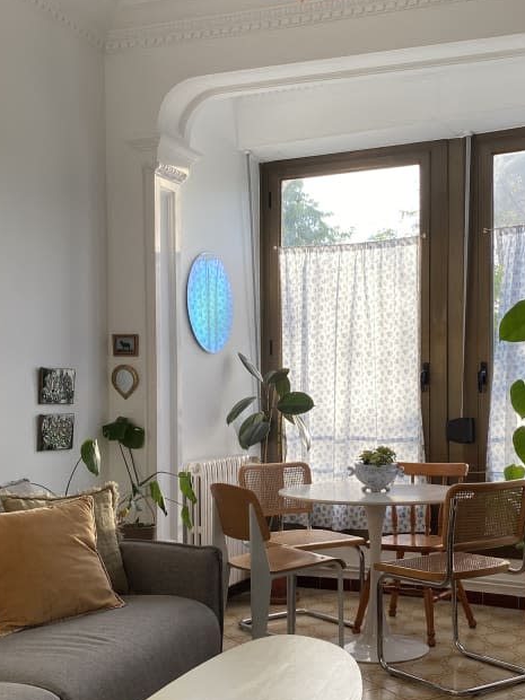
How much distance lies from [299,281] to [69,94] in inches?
81.7

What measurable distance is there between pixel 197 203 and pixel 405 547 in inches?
93.0

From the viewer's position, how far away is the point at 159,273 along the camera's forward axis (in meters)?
4.78

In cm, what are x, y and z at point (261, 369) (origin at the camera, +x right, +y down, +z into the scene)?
(-1, 14, 619)

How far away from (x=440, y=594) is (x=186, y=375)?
1.95 meters

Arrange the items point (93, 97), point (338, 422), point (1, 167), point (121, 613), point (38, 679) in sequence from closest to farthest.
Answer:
1. point (38, 679)
2. point (121, 613)
3. point (1, 167)
4. point (93, 97)
5. point (338, 422)

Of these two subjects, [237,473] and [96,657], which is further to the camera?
[237,473]

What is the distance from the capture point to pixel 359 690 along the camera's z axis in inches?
91.8

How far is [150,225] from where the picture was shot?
15.6 feet

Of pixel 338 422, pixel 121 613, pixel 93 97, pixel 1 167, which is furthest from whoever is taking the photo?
pixel 338 422

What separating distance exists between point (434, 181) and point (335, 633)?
2845 millimetres

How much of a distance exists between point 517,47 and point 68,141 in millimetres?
2204

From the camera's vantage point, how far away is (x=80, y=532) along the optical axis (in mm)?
3299

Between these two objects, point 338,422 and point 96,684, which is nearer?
point 96,684

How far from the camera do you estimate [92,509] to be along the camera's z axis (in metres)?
3.47

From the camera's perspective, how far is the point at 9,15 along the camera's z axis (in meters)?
4.18

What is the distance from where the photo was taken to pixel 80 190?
182 inches

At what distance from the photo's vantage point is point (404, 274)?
5.72 m

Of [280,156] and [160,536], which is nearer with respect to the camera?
[160,536]

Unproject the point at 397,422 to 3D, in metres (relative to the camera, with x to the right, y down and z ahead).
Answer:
(0.87, 0.47, 5.67)

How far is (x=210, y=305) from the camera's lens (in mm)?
5444

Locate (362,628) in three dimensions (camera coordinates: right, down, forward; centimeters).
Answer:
(54, 149, 467)

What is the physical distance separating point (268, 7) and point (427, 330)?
2.16 m
